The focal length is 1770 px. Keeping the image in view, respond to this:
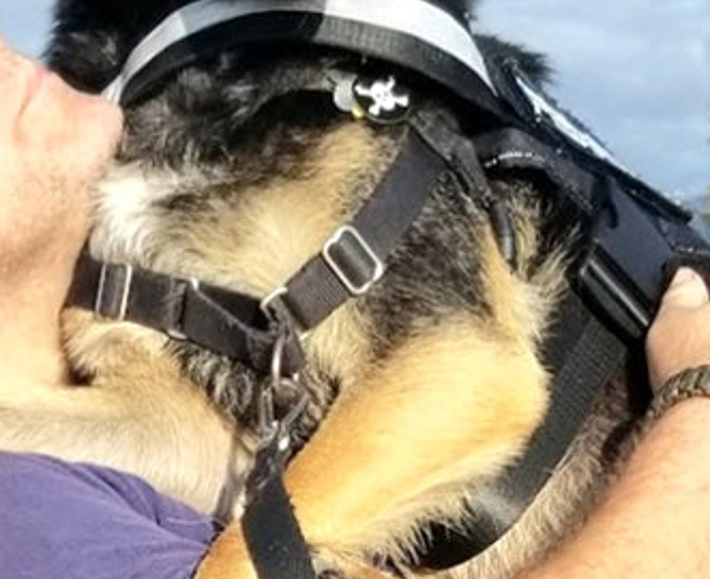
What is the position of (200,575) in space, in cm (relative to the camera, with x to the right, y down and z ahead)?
(-23, 43, 268)

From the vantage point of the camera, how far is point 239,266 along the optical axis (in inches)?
131

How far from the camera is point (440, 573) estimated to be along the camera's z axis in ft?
11.1

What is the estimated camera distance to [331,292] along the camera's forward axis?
3205 millimetres

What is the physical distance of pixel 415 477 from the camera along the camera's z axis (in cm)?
310

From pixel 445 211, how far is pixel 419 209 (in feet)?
0.36

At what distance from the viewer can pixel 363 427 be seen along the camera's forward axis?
311 cm

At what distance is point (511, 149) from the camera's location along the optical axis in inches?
137

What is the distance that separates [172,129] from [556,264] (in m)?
0.83

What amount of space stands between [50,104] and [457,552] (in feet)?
3.71

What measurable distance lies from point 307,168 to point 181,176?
0.82 ft

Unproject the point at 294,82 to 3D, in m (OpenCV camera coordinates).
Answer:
(-0.12, -0.40, 3.45)

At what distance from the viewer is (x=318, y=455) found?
3057mm

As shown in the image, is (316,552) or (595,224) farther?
(595,224)

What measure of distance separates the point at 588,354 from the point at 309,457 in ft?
2.39

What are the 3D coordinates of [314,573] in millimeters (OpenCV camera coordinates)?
(-60, 414, 2614)

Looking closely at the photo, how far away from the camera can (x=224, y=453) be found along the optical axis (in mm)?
3343

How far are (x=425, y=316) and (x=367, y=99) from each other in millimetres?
435

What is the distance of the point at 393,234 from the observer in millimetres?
3253
